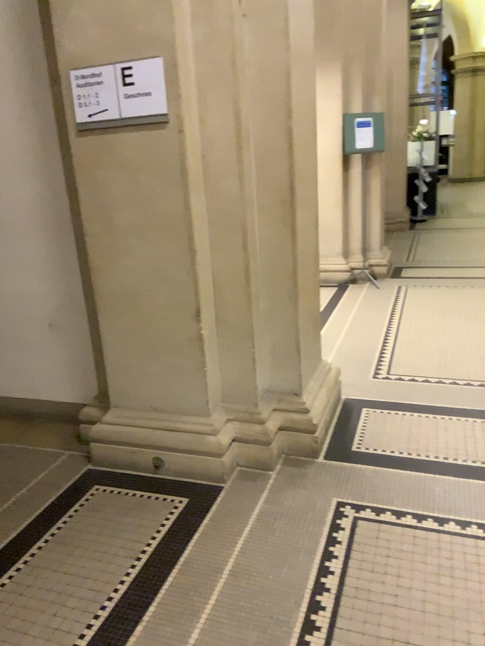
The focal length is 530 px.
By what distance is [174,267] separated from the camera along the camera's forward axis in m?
2.32

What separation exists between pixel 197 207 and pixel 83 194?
506 mm

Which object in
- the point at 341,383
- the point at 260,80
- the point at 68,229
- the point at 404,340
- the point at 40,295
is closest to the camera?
the point at 260,80

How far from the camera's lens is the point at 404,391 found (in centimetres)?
326

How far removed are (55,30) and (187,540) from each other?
7.03 ft

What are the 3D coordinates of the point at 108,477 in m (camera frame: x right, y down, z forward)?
(-0.63, 0.77, 2.55)

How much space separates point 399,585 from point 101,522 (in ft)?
3.91

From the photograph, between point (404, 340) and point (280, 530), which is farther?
point (404, 340)

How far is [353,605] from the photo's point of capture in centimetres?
173

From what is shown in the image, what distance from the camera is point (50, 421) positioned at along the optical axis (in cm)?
315

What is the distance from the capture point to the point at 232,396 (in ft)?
8.40

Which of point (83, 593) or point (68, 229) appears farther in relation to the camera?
point (68, 229)

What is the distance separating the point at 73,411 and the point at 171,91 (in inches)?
75.1

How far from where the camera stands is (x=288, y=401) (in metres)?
2.70

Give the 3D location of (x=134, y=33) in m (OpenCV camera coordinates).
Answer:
(-0.42, -1.12, 2.10)

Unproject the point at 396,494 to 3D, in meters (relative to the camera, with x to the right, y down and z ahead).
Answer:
(0.66, 0.77, 2.28)

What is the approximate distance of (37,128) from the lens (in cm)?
270

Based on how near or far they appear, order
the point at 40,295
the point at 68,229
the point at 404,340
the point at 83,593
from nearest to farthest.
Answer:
the point at 83,593, the point at 68,229, the point at 40,295, the point at 404,340

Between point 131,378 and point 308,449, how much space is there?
3.06ft

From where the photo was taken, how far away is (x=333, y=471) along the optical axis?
248 cm

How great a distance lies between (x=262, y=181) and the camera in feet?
7.72

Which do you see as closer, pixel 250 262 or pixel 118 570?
pixel 118 570

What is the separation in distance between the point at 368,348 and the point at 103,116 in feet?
8.43
